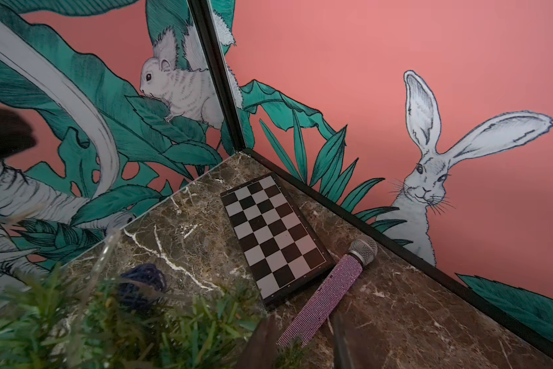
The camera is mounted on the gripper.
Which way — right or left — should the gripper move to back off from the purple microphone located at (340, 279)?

left

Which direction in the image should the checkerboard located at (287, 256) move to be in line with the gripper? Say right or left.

right

